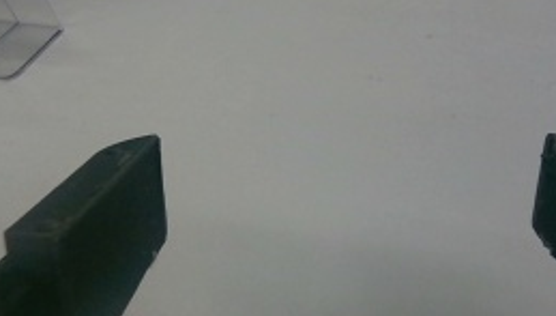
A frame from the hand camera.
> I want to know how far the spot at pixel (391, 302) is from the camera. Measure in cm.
17.9 cm
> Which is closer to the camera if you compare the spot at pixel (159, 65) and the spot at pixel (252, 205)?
the spot at pixel (252, 205)
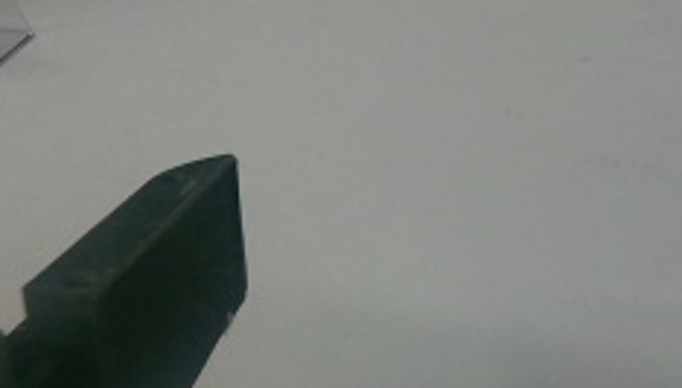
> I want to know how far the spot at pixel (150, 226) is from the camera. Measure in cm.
7.7 cm
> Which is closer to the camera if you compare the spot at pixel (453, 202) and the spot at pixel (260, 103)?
the spot at pixel (453, 202)
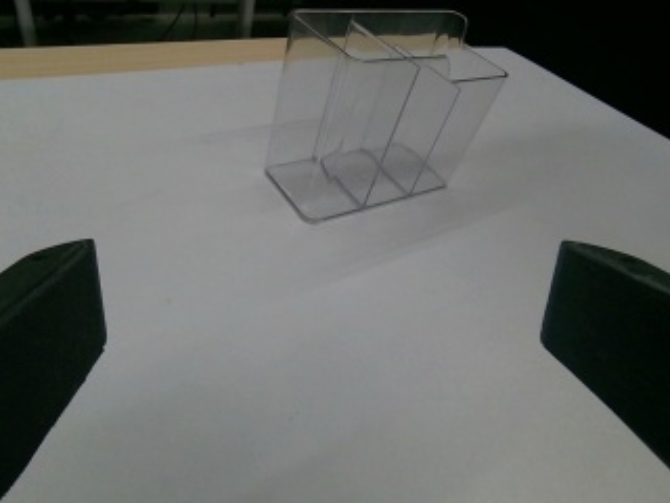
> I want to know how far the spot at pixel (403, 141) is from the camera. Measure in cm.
26.9 cm
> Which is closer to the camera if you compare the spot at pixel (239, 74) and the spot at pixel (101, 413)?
the spot at pixel (101, 413)
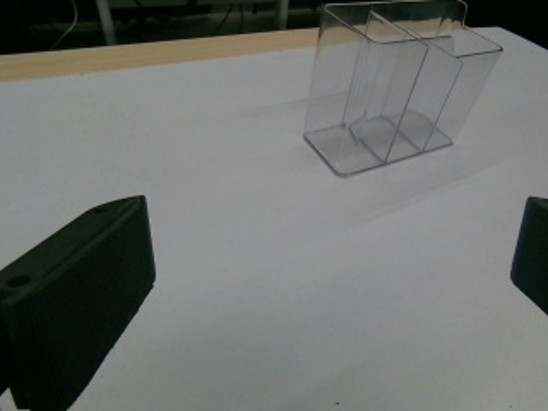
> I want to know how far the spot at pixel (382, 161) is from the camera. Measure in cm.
28.5 cm
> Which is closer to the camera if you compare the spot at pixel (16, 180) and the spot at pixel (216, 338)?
the spot at pixel (216, 338)
